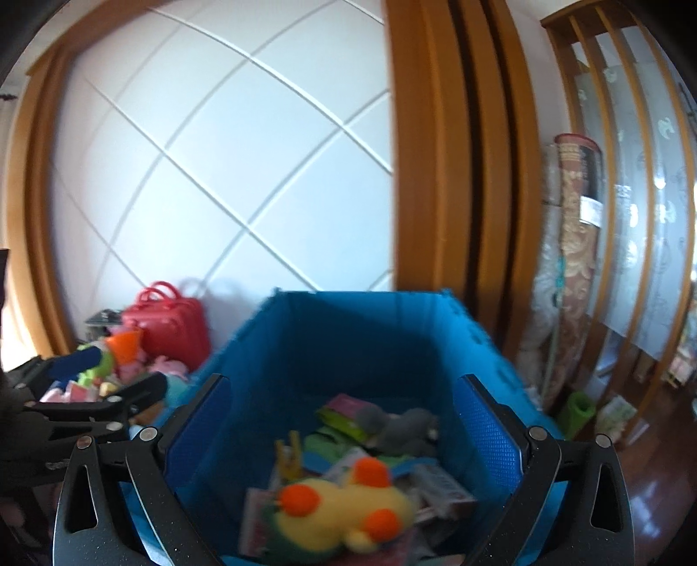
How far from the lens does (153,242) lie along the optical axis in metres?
0.72

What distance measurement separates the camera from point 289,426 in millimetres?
537

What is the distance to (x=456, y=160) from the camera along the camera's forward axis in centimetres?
57.8

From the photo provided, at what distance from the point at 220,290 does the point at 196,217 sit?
0.25 meters

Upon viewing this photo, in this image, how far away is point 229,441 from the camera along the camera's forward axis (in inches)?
11.91

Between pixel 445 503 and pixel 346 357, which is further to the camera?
pixel 346 357

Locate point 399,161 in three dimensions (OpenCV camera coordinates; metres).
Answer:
(0.141, -0.344, 0.613)

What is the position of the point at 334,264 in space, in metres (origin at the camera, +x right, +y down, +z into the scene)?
(-0.028, -0.098, 0.796)

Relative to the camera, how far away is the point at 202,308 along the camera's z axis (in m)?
0.77

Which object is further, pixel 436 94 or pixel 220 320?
pixel 220 320

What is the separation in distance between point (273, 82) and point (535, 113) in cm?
81.1

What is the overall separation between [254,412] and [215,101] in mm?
853

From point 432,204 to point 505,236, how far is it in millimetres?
241

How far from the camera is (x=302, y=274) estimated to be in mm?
800

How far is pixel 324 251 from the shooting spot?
784 millimetres

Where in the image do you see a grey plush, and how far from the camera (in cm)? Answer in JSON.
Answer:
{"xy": [400, 426], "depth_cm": 46.7}

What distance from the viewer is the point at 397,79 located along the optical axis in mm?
531

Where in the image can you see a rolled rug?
[579,261]

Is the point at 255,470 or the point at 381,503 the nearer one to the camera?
the point at 381,503
